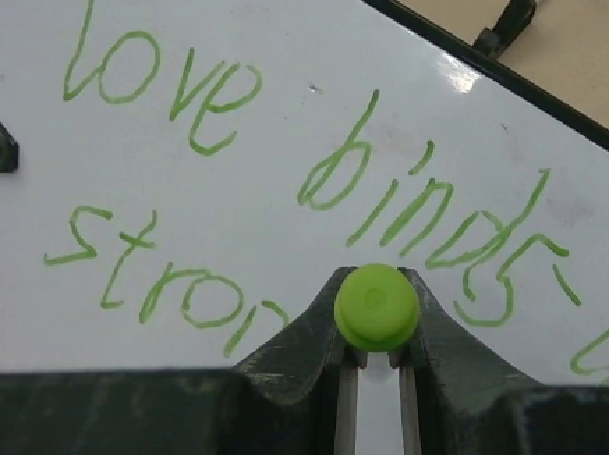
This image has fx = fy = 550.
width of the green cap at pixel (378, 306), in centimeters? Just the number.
1.6

